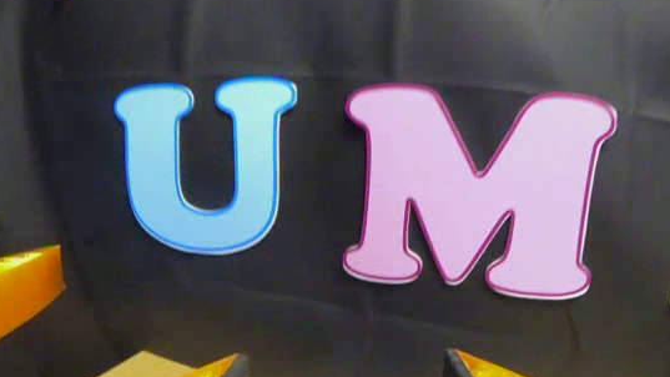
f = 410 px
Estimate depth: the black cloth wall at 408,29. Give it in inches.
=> 19.9
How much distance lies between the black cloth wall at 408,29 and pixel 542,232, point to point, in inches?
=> 14.3
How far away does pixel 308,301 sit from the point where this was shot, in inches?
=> 23.9
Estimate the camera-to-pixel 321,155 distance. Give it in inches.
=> 22.1
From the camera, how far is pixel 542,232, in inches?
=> 19.0
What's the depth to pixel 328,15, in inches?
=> 21.1
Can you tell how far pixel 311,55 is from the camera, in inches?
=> 21.6
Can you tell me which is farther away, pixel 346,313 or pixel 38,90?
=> pixel 38,90
